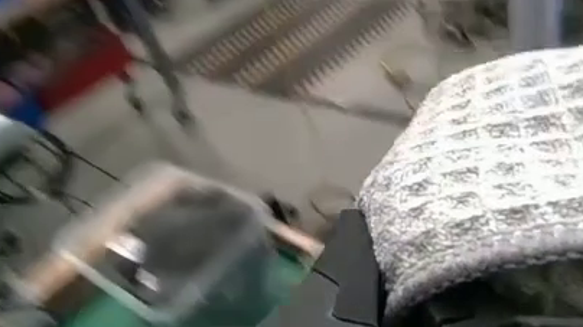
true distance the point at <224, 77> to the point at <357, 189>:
5.2 ft
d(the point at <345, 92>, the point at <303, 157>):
1.9 ft
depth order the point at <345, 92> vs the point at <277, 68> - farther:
the point at <277, 68>
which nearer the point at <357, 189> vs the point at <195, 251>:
the point at <195, 251>
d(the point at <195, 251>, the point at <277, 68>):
8.9 ft
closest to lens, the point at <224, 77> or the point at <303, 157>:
the point at <303, 157>
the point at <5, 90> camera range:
6.8 ft
